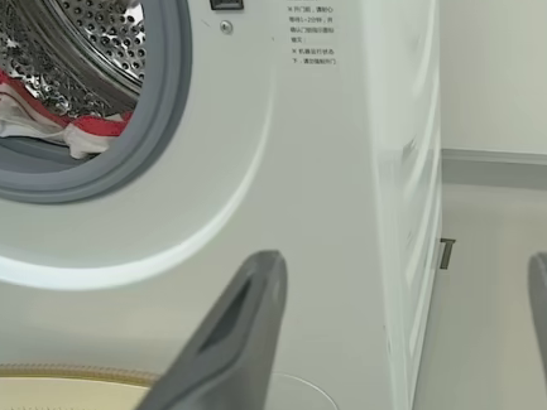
I need the actual distance from the point at 427,139 to the washing machine near 345,177, not the on-screen one. (Unit: millimeters) Digits only.
321
Along the viewing direction, how far away is the washing machine near 345,177 in millimeters? Digits only.
439
Would you say the point at 427,139 or the point at 486,41 is farther from the camera?
point at 486,41
Ranking the point at 258,183 and the point at 509,201 by distance from the camera, which comes out farther?
point at 509,201
What is the direct line distance between the point at 486,41 and the point at 258,183 in millimeters? Digits only.
605
the depth at the point at 406,128 in millimeters? Digits only.
534
For this image, is the point at 0,173 less than 1000 mm away from the camera? Answer yes or no.
Yes
